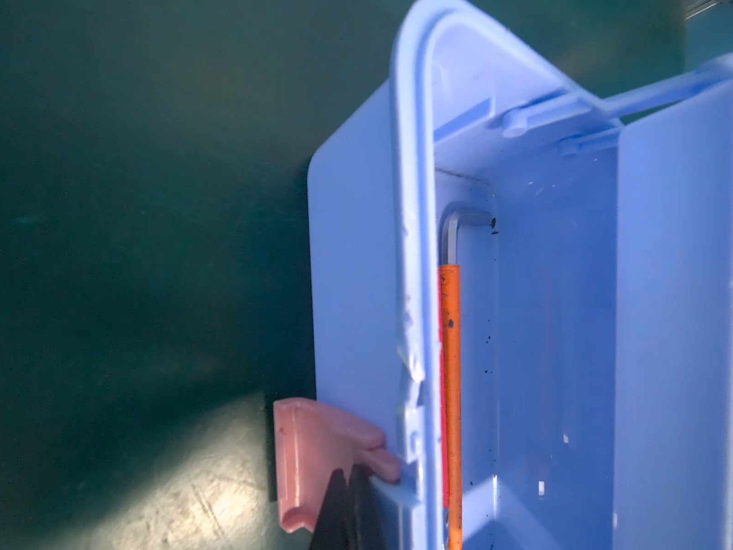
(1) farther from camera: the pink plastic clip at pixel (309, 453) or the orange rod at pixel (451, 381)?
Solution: orange rod
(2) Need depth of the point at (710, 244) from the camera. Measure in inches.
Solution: 3.9
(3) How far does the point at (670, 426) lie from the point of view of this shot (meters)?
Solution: 0.107
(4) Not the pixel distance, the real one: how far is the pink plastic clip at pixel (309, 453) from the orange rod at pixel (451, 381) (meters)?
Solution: 0.092
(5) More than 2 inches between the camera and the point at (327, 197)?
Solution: yes
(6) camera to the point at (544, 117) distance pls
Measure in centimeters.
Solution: 11.4
